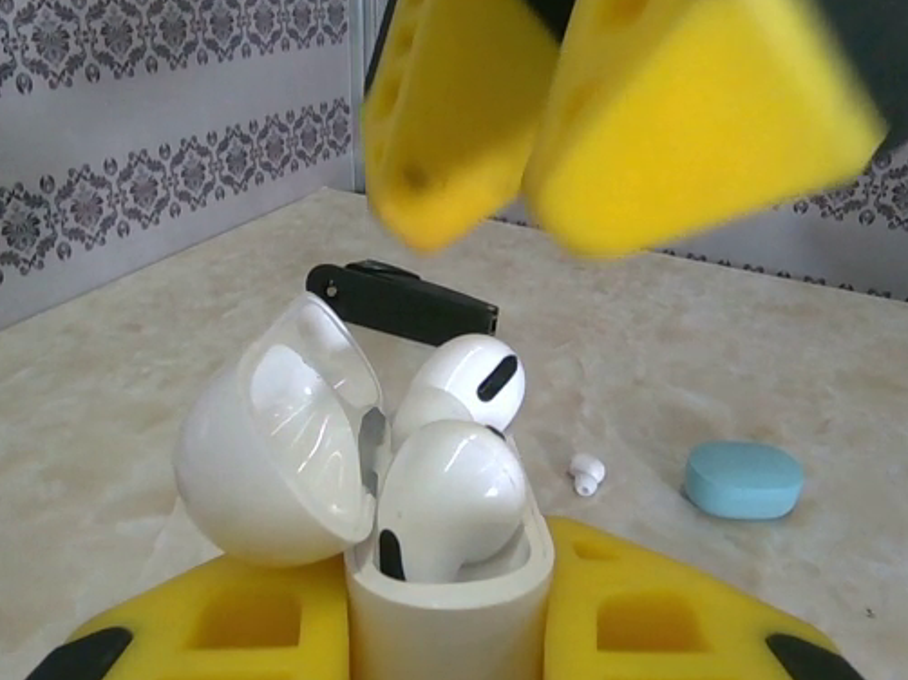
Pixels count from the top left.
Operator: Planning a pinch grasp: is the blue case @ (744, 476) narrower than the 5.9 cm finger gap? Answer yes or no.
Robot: yes
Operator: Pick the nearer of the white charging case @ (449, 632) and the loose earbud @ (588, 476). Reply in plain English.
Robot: That's the white charging case.
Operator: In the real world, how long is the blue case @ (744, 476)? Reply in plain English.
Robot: It comes to about 6.0 cm.
